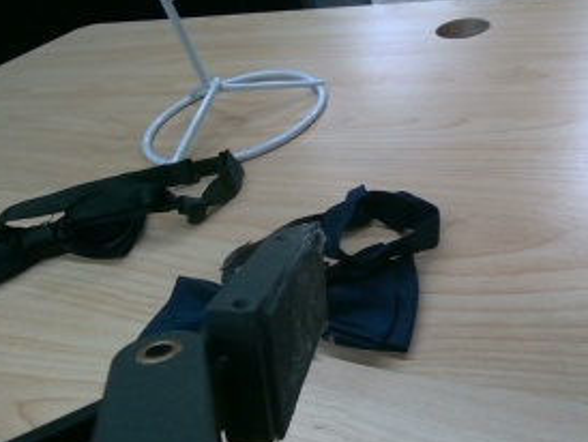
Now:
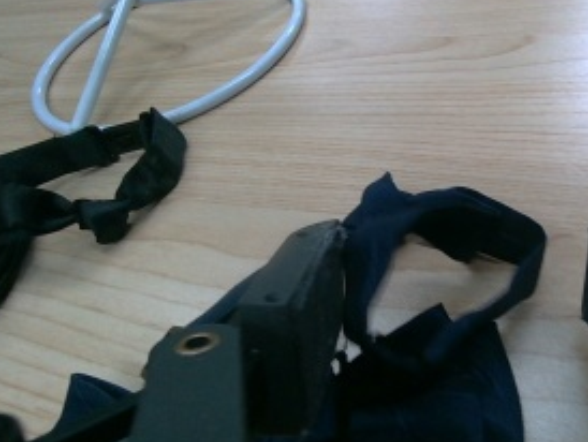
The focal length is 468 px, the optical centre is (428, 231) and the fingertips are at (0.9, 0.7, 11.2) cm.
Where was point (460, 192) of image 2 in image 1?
[401, 193]
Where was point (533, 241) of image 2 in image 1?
[429, 214]
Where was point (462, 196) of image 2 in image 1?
[401, 195]
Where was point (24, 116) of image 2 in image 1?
[135, 157]
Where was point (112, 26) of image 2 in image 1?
[204, 102]
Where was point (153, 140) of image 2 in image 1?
[227, 167]
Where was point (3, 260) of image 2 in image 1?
[131, 229]
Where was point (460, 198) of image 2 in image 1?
[400, 197]
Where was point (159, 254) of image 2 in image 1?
[225, 230]
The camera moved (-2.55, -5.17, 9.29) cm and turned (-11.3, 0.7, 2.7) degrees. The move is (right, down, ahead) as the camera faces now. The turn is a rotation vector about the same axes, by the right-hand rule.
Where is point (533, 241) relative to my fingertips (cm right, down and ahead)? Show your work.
In image 1: (429, 214)
Lens distortion: small
With the camera's turn undone = (429, 214) rotated by (11.3, -0.7, -2.7) degrees = (420, 120)
Disparity in y = 120 - 241 = -121 px
Pixels from centre = 120 - 231 = -111 px
Depth = (focal length · move down - pixels from centre · move ahead) / disparity = (468 · (-5.17) - (-111) · 9.29) / (-121) = (-2419.56 - (-1031.19)) / (-121) = -1388.37 / (-121) = 11.5 cm
Right of the camera = (x - centre x) · depth / focal length = (533 - 428) · 11.5 / 468 = 2.6 cm
Down from the camera = (y - centre y) · depth / focal length = (241 - 231) · 11.5 / 468 = 0.2 cm
Offset = (right, down, depth) - fingertips = (2.6, 0.2, 11.5) - (0.9, 0.7, 11.2) = (1.7, -0.5, 0.3) cm
Is that point where the fingertips would close? yes
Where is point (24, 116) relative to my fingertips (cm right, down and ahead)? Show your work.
In image 1: (135, 157)
Lens distortion: small
With the camera's turn undone = (135, 157) rotated by (11.3, -0.7, -2.7) degrees = (106, 72)
Disparity in x = 106 - 24 = 82 px
Pixels from centre = 106 - 428 = -322 px
Depth = (focal length · move right - pixels from centre · move ahead) / disparity = (468 · (-2.55) - (-322) · 9.29) / 82 = (-1193.4 - (-2991.38)) / 82 = 1797.98 / 82 = 21.9 cm
Right of the camera ≈ -19.1 cm
Down from the camera ≈ -5.4 cm
Offset = (right, down, depth) - fingertips = (-19.1, -5.4, 21.9) - (0.9, 0.7, 11.2) = (-20.0, -6.1, 10.7) cm
Is that point where the fingertips would close? no
